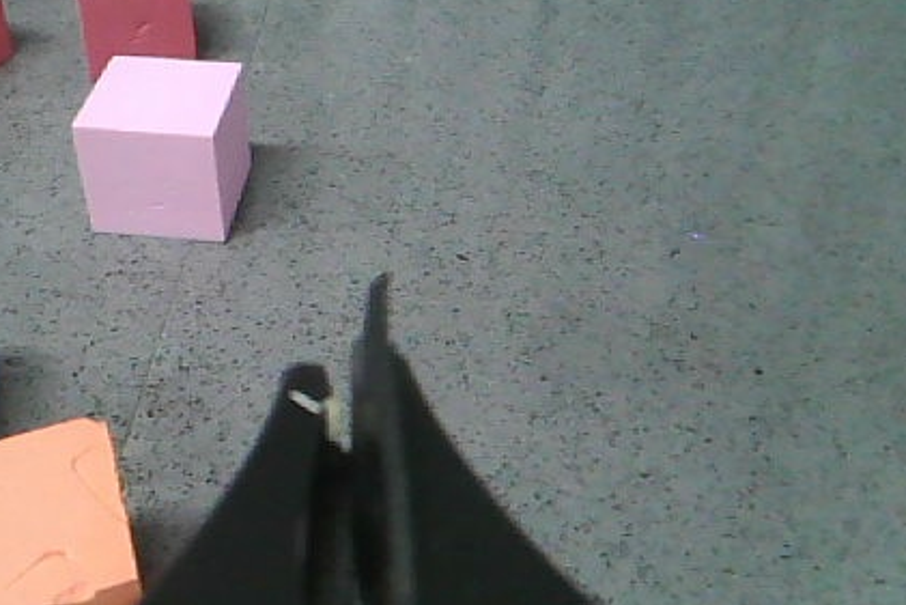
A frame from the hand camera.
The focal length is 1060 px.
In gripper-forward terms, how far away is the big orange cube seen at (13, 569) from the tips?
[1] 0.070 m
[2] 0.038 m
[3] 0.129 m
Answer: [3]
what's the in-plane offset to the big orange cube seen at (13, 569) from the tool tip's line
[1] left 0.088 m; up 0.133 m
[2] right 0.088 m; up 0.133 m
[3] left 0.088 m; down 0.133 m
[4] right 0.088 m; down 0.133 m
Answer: [3]
